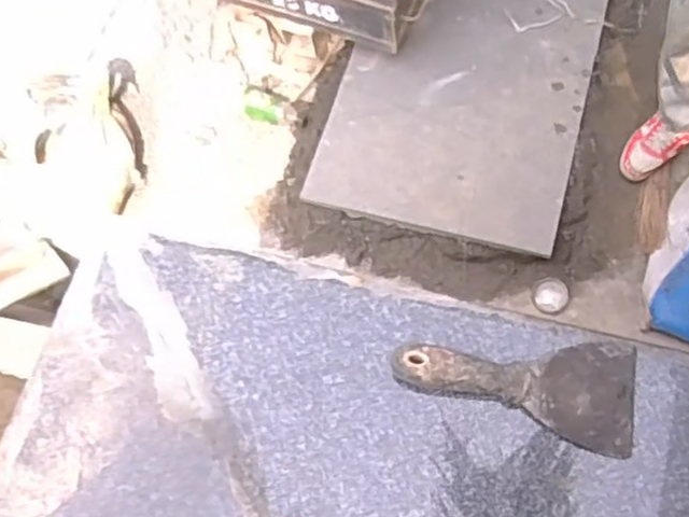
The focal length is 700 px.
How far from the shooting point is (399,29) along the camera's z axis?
1847 mm

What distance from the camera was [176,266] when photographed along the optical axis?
64.6 centimetres

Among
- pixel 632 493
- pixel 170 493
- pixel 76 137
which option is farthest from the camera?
pixel 76 137

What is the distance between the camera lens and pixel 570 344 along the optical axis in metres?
0.560

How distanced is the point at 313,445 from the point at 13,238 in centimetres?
159.6

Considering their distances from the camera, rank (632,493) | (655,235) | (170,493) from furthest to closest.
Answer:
1. (655,235)
2. (170,493)
3. (632,493)

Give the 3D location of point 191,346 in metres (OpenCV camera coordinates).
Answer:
(-0.117, 0.074, 0.612)

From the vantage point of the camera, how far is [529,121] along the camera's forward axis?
1781mm

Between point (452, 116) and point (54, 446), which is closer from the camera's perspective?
point (54, 446)

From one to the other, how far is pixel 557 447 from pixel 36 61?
6.143ft

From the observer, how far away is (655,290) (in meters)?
1.594

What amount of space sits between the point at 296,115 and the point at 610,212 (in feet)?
2.827

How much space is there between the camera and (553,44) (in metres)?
1.881

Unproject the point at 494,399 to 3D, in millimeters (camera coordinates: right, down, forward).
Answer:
(123, 114, 550)

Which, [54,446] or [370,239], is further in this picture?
[370,239]

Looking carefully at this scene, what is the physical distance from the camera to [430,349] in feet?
1.819

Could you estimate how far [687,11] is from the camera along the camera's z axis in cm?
133.8

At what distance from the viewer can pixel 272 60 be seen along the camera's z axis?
6.753 feet

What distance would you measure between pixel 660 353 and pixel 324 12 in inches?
58.78

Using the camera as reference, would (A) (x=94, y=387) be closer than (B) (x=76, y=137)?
Yes

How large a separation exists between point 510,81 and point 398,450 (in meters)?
1.517

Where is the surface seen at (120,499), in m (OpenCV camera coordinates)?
(-0.162, 0.184, 0.568)

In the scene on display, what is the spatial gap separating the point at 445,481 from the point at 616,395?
0.512 feet
